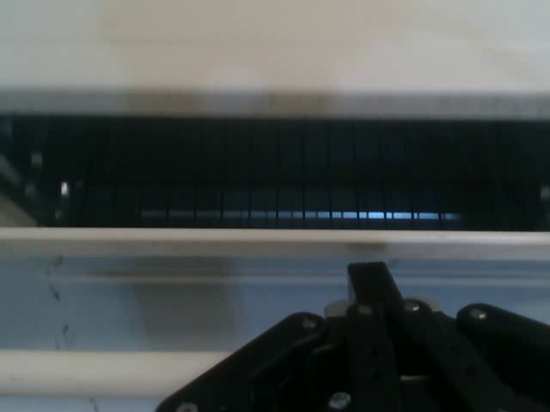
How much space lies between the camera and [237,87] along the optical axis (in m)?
0.19

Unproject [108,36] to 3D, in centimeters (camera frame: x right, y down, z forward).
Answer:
(-6.1, -6.2, 19.1)

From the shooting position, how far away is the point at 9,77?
0.18 m

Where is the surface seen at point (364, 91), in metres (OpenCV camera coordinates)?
(0.032, -0.041, 0.188)

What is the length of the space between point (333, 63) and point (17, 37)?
0.379 feet

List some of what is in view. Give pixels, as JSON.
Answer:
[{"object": "handle", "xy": [86, 372]}]

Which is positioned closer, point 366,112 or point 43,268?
point 366,112

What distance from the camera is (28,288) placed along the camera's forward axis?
44.9cm

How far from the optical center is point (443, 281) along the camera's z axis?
0.46 m

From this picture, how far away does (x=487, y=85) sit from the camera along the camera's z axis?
0.620 ft

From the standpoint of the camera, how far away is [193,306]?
0.45m

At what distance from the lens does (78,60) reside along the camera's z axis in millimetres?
188

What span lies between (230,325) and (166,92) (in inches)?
11.54

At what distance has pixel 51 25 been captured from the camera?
193mm

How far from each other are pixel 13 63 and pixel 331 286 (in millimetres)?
331

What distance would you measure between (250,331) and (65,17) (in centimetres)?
31.0

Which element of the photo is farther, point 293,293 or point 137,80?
point 293,293
